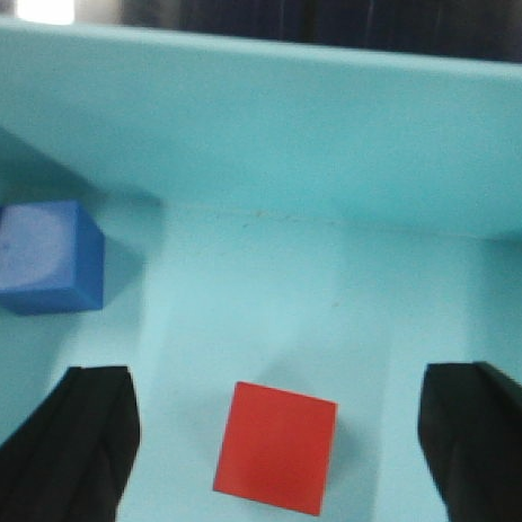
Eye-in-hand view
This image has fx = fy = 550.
Q1. The red cube near <280, 431> — how wide is it in reality? Measure in m. Just the number.
A1. 0.036

